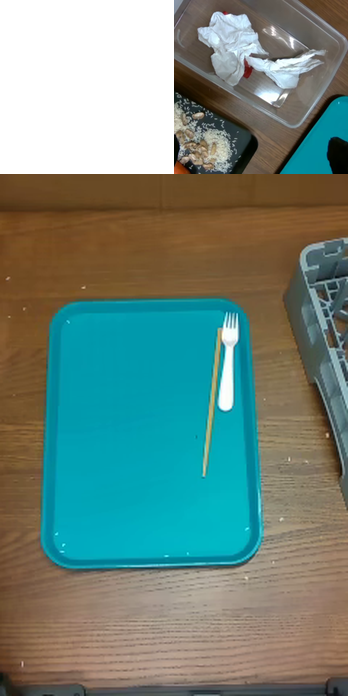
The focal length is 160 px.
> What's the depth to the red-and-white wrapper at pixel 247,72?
319 millimetres
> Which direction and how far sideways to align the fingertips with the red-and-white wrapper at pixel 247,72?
Left: 13 millimetres
